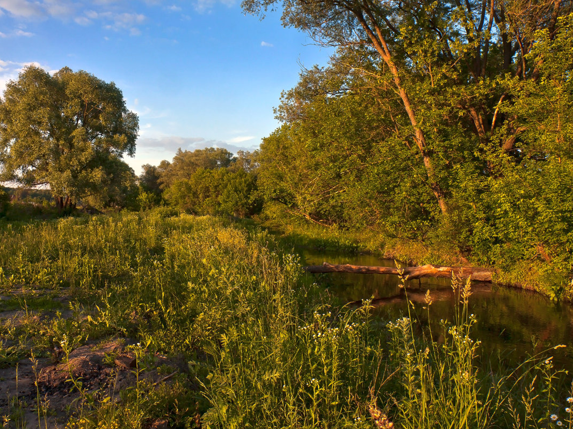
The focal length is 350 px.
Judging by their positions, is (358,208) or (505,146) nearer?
(505,146)

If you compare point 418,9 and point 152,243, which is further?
point 418,9

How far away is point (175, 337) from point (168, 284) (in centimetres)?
178

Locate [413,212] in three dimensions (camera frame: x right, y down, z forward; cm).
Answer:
(574, -11, 1591)

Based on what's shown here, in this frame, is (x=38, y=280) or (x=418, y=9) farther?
(x=418, y=9)

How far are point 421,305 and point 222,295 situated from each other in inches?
247

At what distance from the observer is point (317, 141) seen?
1806 cm

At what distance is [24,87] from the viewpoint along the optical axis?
23.7 m

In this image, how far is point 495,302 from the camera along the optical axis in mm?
9699

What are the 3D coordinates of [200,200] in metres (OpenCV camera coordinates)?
(-9.36, -1.49, 37.53)

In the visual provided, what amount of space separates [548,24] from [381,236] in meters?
10.5

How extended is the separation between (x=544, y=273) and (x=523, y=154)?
5.11 metres

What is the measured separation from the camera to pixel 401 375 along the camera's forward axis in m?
3.44

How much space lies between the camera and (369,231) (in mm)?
18488

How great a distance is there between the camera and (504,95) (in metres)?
13.9

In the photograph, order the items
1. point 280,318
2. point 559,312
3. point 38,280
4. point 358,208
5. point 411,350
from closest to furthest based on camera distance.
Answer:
point 411,350 < point 280,318 < point 38,280 < point 559,312 < point 358,208

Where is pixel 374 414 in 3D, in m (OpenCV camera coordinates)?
(0.53, 1.22, 2.13)

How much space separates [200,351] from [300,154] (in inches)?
751

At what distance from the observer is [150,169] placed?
199ft

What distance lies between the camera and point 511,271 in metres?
11.6

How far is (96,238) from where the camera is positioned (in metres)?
8.87

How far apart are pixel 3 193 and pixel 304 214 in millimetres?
17666

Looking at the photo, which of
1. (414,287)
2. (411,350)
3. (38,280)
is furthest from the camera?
(414,287)
